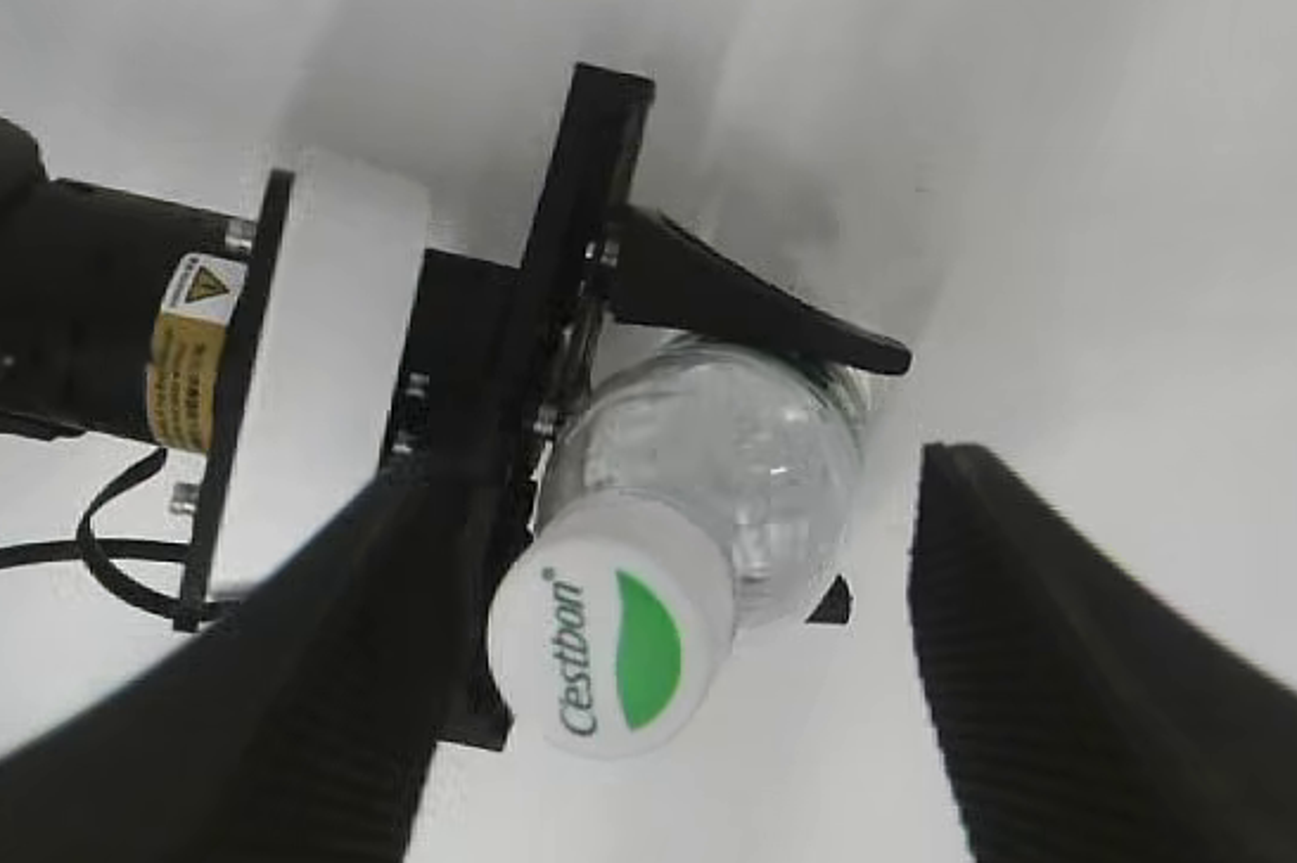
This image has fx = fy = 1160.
Q1. What would you say the width of the bottle is? Roughly is fine. Tell me briefly.
A1. Maybe 2 inches.

Q2. Tell me the distance from the camera to the bottle. Roughly is fine. Tell me briefly.
A2. 8 inches from the camera.

